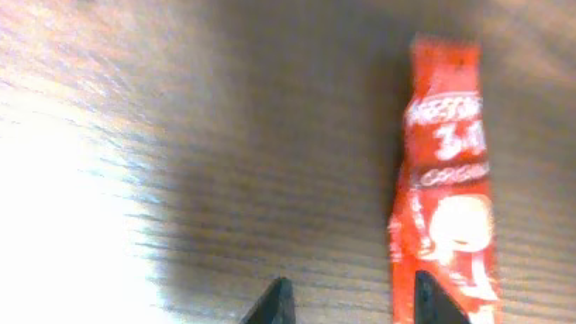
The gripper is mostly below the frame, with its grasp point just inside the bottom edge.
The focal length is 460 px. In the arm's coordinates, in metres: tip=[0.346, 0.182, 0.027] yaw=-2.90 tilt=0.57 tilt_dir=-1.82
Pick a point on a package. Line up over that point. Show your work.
Package: at (442, 221)
Where the gripper would land: (306, 278)
Gap right in the image ~ 0.034 m
Gap up in the image ~ 0.016 m
Image right, in the arm's axes = (cos(yaw), sin(yaw)) = (cos(-2.90), sin(-2.90)) = (-0.971, -0.239)
Image up, in the arm's axes = (-sin(yaw), cos(yaw)) = (0.239, -0.971)
Move = gap right * image right + gap up * image up = 0.034 * (-0.971, -0.239) + 0.016 * (0.239, -0.971) = (-0.029, -0.024) m
Goal = tip + move = (0.346, 0.182) + (-0.029, -0.024) = (0.317, 0.158) m
Length of the move = sqrt((-0.029)**2 + (-0.024)**2) = 0.038 m
Already lined up (within 0.02 m)? 0.038 >= 0.02, so no
